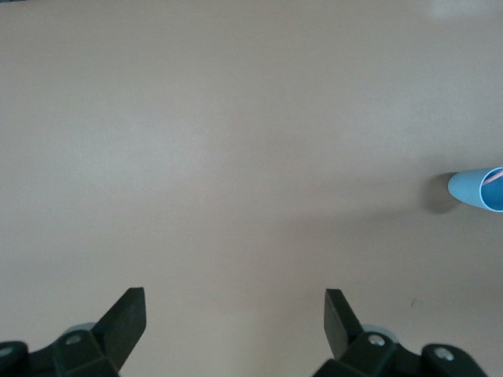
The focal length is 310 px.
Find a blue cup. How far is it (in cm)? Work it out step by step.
Position in the image: (479, 190)
Edge pixels: (475, 170), (475, 206)
Size in the image = 206 - 170 = 36 px
Physical size ≈ 6.6 cm
Distance = focal length * physical size / size in the image = 310 * 6.6 / 36 = 56.8 cm
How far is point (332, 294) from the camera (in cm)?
14.3
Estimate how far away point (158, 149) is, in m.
0.60
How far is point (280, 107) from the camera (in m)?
0.60
